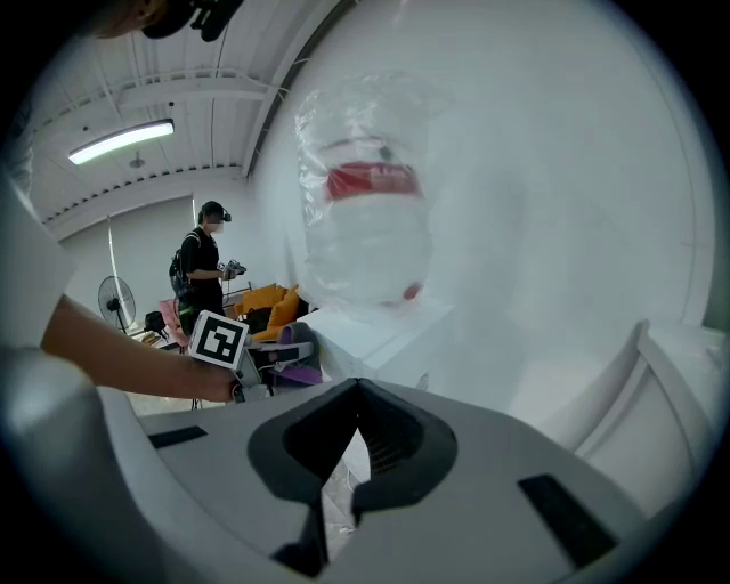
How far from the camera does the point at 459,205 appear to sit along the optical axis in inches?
17.38

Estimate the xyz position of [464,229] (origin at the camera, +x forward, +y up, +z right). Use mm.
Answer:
(451, 192, 303)

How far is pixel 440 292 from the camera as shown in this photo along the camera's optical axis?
0.564 m

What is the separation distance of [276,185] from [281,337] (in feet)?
6.388

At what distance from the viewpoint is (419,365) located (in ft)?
0.946

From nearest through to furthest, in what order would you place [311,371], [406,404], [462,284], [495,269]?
[406,404] < [311,371] < [495,269] < [462,284]

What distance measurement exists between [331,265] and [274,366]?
195 millimetres

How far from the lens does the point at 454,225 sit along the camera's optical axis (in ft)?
1.541

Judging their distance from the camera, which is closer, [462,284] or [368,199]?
[368,199]

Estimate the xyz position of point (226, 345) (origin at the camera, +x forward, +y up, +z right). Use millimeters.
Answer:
(186, -67, -179)

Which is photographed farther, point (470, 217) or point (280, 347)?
point (470, 217)

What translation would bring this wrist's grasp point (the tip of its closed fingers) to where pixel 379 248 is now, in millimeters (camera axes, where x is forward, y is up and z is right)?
(168, 128, 34)

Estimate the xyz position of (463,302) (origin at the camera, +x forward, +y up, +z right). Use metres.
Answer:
(0.512, -0.028, 0.328)

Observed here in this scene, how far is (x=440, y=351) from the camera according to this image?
0.341 m

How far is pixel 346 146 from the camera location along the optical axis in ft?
0.733

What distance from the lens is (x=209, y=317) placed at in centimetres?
18.0

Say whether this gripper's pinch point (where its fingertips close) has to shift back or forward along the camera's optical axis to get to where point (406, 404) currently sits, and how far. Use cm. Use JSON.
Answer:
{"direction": "back", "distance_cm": 3.2}

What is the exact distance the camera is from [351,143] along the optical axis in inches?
8.70

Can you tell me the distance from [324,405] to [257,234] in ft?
10.632

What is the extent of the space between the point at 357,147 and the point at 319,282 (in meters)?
0.246

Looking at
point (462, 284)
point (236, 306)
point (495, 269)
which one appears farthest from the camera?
point (236, 306)

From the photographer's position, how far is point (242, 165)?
2253mm

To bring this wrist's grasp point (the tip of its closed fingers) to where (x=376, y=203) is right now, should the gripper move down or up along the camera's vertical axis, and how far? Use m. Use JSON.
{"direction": "up", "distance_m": 0.193}

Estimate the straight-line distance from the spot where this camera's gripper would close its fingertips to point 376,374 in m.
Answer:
0.133

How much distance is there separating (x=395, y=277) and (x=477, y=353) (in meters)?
0.456

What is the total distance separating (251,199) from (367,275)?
333.3 centimetres

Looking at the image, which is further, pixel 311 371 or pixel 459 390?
pixel 459 390
